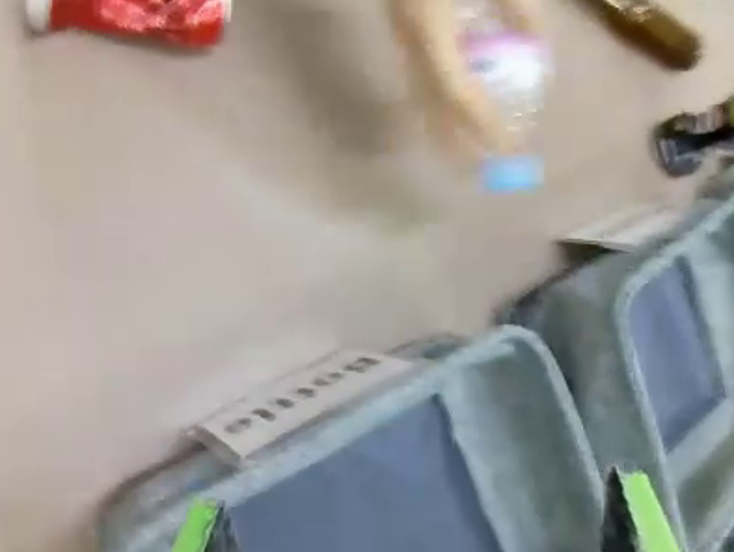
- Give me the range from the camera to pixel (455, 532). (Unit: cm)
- 43.7 centimeters.
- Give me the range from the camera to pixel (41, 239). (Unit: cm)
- 35.7 centimeters.
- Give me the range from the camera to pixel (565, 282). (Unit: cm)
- 47.2 centimeters.
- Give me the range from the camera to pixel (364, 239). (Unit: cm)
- 45.9 centimeters.
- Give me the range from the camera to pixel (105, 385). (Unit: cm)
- 35.7 centimeters.
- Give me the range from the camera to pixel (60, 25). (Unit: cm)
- 36.8 centimeters.
